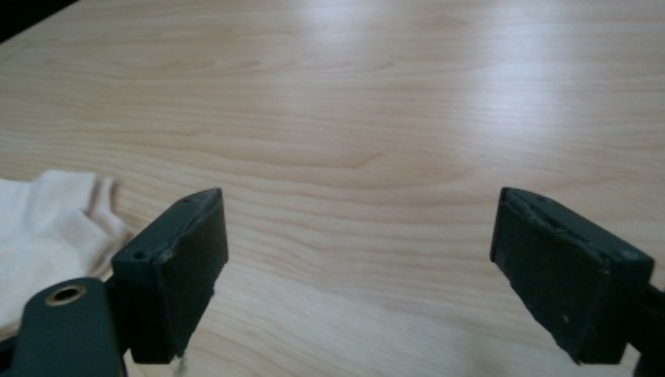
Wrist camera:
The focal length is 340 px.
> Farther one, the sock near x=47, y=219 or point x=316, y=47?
point x=316, y=47
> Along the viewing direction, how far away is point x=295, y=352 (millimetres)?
around 132 millimetres
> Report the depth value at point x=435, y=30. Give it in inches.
around 10.9 inches
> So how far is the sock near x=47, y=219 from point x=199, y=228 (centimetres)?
around 19.1 centimetres
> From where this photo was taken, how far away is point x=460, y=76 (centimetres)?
around 22.9 centimetres
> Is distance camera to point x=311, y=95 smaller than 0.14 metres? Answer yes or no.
no
